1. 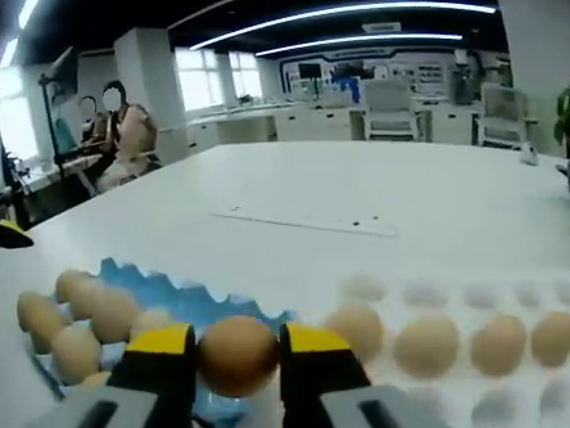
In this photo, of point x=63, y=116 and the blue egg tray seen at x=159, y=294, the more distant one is point x=63, y=116.
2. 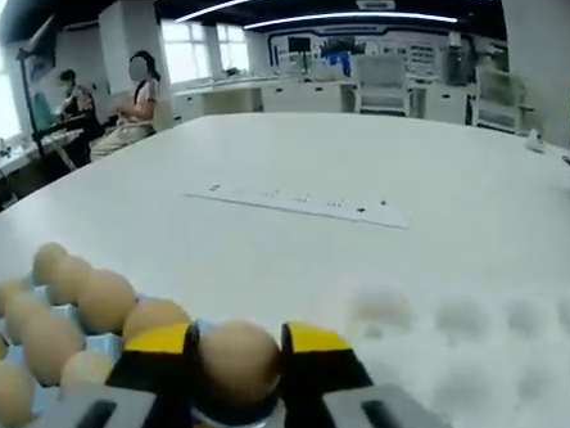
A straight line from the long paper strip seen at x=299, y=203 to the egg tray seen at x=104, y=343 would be 252 mm long.
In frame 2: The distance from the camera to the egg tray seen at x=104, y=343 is 111 mm.
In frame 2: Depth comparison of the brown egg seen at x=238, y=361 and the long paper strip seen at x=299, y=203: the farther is the long paper strip.
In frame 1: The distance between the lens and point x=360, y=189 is 476 mm.
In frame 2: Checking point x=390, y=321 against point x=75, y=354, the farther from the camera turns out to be point x=390, y=321.
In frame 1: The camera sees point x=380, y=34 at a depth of 5081 mm.
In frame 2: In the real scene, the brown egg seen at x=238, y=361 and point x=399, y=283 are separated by 154 mm, point to point.
